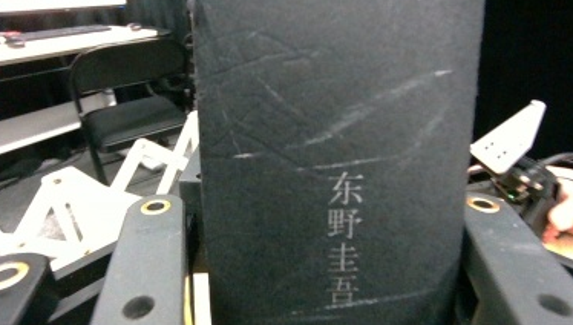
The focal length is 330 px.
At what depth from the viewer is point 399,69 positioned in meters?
0.061

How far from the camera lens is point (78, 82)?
3.706 ft

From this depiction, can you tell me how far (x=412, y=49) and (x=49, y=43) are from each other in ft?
5.704

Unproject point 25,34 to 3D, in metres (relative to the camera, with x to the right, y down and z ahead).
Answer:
(-1.185, -0.581, 1.464)

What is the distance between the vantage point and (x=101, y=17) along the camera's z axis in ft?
6.207

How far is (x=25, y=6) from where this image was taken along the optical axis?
1561 millimetres

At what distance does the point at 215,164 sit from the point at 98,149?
1.425 meters

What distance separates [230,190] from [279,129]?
1.5 cm

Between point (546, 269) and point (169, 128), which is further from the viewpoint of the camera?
point (169, 128)

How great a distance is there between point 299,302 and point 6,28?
2.074 meters

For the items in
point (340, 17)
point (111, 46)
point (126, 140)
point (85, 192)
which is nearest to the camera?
point (340, 17)

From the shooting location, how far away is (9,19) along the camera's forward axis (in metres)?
1.526

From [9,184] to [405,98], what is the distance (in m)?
2.288

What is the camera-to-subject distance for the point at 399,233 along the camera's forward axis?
0.067 meters

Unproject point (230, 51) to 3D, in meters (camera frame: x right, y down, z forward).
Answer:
(-0.010, -0.020, 0.059)

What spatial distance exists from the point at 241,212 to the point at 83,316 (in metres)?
0.038

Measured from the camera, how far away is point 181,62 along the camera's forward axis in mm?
1358

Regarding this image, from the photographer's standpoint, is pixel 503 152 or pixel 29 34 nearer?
pixel 503 152

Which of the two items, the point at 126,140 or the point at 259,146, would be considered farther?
the point at 126,140

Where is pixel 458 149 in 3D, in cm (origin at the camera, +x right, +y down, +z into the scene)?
(3.3, -0.3, 6.5)

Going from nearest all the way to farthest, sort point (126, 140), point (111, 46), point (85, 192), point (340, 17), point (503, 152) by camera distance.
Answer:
point (340, 17) < point (85, 192) < point (503, 152) < point (111, 46) < point (126, 140)

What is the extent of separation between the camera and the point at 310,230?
6.6 centimetres

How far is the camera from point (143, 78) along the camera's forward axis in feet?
4.239
